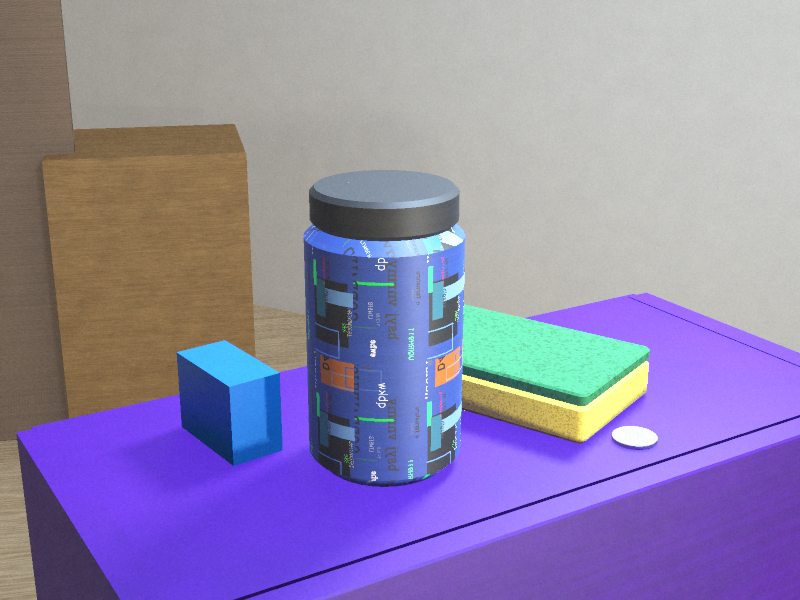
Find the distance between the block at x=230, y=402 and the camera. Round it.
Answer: 45 centimetres.
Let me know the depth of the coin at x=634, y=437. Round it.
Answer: 48 centimetres.
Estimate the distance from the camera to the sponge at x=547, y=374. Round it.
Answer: 49 centimetres.
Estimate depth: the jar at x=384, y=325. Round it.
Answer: 42 centimetres.
